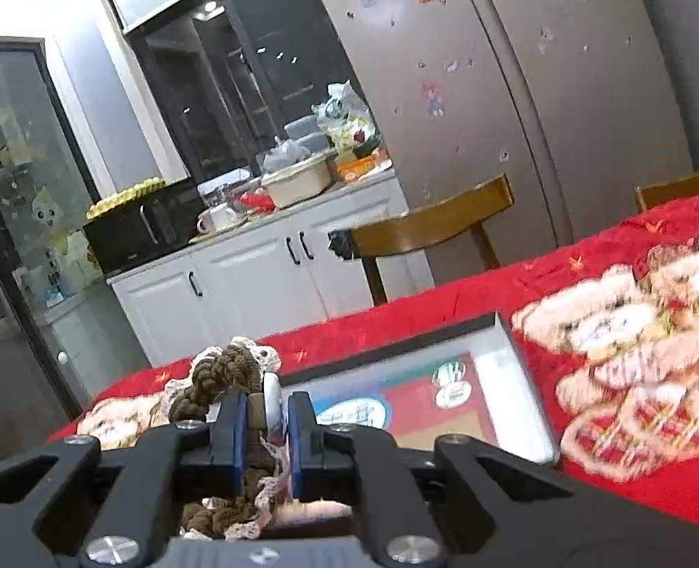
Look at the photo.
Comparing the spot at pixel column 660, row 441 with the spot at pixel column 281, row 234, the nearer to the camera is the spot at pixel column 660, row 441.
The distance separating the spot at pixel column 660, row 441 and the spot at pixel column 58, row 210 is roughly 2.42 m.
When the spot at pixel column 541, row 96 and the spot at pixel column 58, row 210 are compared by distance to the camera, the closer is the spot at pixel column 541, row 96.
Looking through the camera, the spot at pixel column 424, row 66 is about 1.32 m away.
